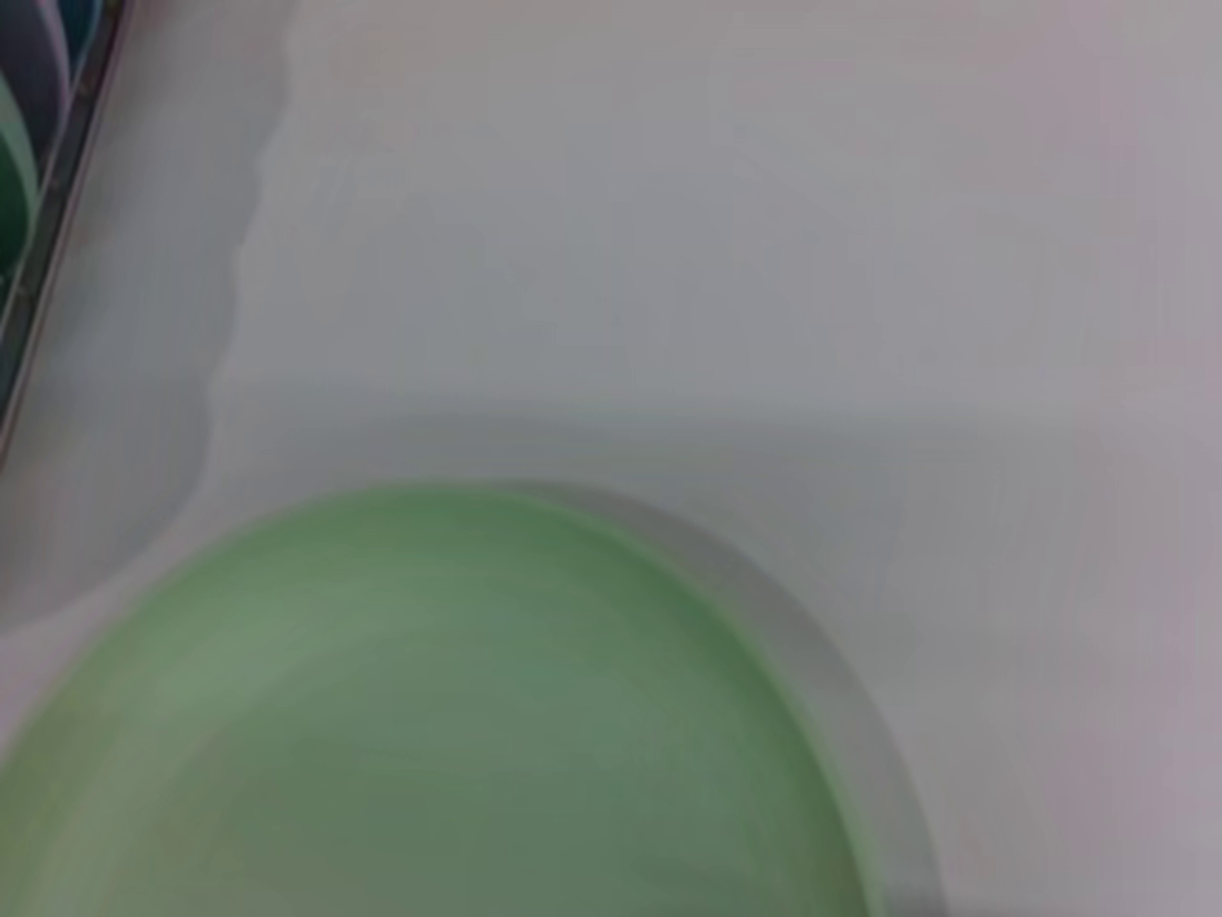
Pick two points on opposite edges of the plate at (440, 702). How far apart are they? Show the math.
Real size ≈ 19.3 cm
Edge pixels: (50, 702), (785, 702)
Apparent size = 785 - 50 = 735 px
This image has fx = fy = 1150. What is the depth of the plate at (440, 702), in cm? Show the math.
Distance = focal length · real size / apparent size = 1150 · 19.3 / 735 = 30.2 cm
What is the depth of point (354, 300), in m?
0.343
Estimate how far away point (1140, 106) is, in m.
0.305
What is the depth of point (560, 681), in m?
0.291
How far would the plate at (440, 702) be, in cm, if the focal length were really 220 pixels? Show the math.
Distance = focal length · real size / apparent size = 220 · 19.3 / 735 = 5.8 cm
